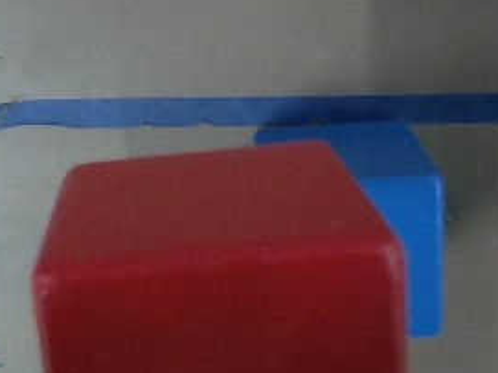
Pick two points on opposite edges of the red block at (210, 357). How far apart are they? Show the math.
Actual size ~ 5.0 cm
Opposite edges: (46, 371), (405, 342)
Apparent size = sqrt((405 - 46)**2 + (371 - 342)**2) = 360 px
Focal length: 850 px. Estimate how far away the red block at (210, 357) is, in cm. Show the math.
Distance = focal length * actual size / apparent size = 850 * 5.0 / 360 = 11.8 cm
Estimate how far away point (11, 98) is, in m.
0.28
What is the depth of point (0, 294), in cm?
30.2
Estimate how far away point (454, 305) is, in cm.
29.1
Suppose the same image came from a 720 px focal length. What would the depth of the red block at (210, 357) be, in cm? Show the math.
Distance = focal length * actual size / apparent size = 720 * 5.0 / 360 = 10.0 cm
